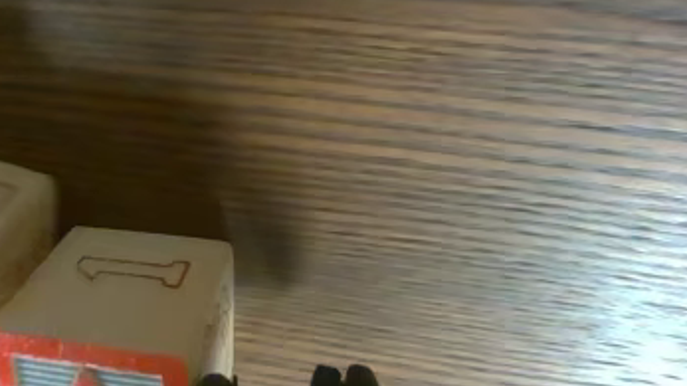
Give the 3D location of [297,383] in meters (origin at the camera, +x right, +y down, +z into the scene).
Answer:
(-0.009, 0.036, 0.124)

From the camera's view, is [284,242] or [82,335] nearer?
[82,335]

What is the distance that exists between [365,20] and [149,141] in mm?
40

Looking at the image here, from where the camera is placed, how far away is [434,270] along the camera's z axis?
111mm

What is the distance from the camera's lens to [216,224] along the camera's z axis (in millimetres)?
109

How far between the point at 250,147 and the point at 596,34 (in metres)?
0.052

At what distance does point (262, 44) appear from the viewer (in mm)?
95

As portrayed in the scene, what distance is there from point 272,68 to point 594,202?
53mm

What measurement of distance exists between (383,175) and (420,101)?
0.043ft

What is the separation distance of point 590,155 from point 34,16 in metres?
0.088

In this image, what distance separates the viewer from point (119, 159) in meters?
0.105

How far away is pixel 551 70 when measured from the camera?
9.6 cm

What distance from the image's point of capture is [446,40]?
94 mm

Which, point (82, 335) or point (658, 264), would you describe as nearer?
point (82, 335)

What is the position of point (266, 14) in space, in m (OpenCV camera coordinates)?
(-0.012, -0.026, 0.093)

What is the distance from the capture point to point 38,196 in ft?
0.327

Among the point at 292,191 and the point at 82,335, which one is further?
the point at 292,191

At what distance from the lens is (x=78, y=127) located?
4.02 inches

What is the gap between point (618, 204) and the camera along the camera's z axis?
0.342 feet

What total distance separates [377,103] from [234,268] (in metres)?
0.039

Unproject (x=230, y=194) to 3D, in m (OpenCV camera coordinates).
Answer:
(-0.019, 0.000, 0.107)
